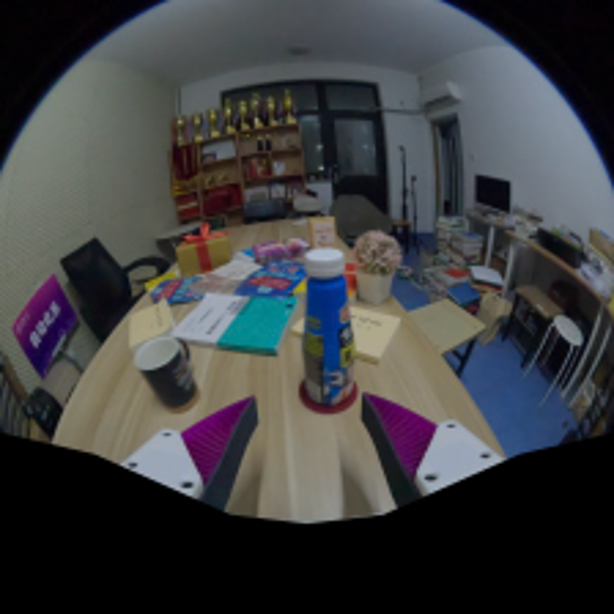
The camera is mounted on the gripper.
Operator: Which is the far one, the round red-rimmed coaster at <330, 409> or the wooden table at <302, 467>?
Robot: The round red-rimmed coaster.
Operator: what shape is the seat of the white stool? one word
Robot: round
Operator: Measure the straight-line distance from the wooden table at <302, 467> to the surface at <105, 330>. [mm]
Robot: About 1462mm.
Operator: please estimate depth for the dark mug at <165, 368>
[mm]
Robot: About 281mm.
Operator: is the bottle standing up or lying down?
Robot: standing upright
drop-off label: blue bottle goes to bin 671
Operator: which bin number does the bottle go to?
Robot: The bottle goes to bin 671.
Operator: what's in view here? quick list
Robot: A table with a mug, a blue bottle, books, a gift box and a potted flower, plus office chairs, a stool and shelves with trophies.
